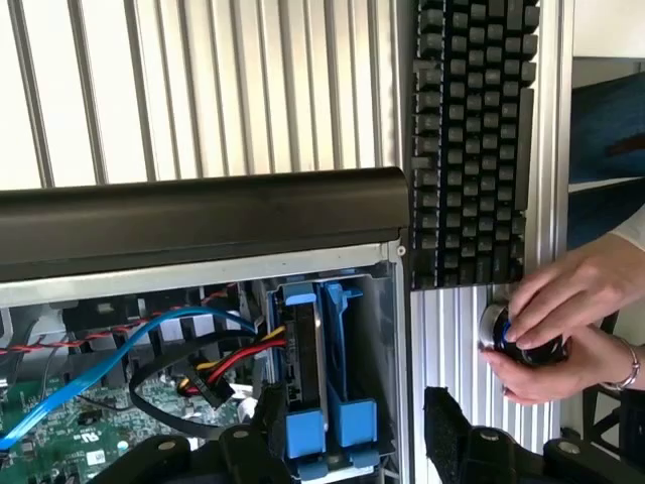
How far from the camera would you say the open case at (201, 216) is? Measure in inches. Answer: 7.1 inches
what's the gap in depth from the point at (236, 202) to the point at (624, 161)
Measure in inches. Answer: 16.0 inches
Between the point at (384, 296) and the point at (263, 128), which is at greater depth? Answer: the point at (263, 128)
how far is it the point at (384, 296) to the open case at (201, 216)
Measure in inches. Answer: 4.8 inches
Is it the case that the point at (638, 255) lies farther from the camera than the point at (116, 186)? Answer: yep
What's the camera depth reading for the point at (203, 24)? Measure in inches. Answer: 12.8 inches
